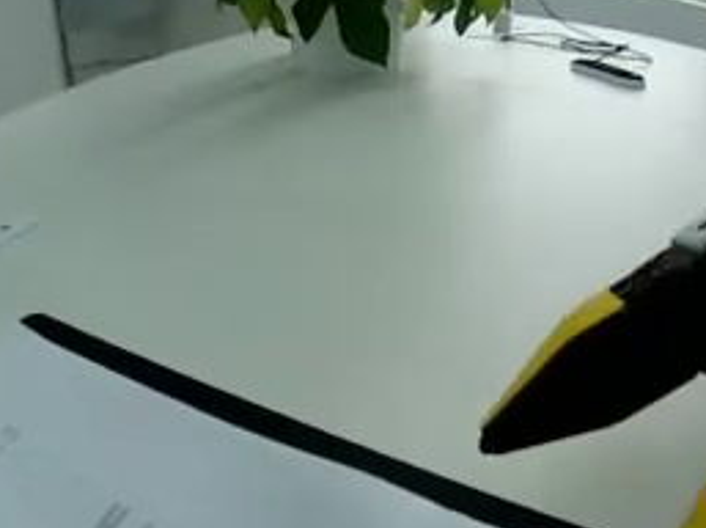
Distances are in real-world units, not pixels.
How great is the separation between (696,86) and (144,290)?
856mm

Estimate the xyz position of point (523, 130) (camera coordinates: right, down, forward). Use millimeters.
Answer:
(140, -118, 473)

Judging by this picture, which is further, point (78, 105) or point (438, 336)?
point (78, 105)

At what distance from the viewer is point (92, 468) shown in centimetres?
16.5

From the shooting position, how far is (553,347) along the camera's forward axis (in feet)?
0.422

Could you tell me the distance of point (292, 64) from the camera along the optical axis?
0.814 metres

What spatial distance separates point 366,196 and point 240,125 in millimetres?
227

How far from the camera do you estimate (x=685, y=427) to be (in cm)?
17.2

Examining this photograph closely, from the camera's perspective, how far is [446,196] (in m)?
0.345

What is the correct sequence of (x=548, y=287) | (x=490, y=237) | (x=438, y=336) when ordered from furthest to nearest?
1. (x=490, y=237)
2. (x=548, y=287)
3. (x=438, y=336)

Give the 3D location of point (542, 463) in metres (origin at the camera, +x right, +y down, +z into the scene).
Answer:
(0.059, 0.060, 0.165)

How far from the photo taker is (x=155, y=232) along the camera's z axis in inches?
13.05

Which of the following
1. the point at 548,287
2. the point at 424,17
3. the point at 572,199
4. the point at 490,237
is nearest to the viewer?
the point at 548,287

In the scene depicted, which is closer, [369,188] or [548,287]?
[548,287]

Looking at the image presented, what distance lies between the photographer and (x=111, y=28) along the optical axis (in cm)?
287.5

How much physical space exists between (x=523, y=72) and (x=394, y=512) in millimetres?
697

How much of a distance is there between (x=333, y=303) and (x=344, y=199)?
0.369 feet

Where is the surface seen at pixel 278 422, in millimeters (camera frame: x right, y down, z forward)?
(-25, 52, 187)

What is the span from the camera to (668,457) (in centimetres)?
16.1

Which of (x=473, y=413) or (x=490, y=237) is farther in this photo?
(x=490, y=237)

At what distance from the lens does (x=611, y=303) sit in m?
0.126

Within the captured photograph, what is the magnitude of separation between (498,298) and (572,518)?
11.6cm

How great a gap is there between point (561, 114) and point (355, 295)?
37.6 cm
